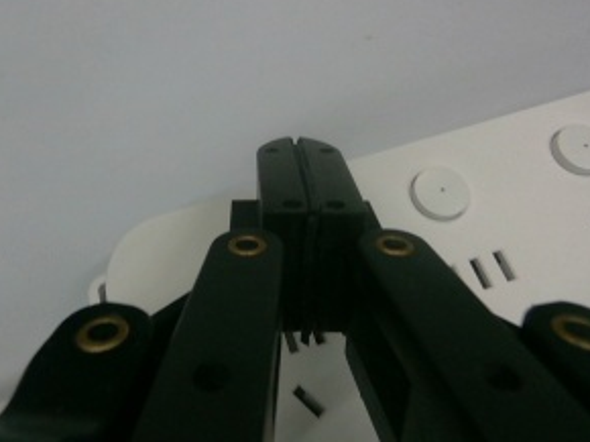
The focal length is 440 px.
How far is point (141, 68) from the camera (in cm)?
17.7
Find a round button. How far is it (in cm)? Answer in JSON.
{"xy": [440, 188], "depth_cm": 11.7}
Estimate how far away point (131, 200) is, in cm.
15.2
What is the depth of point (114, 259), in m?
0.11
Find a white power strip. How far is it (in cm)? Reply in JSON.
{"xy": [544, 194], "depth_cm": 11.7}
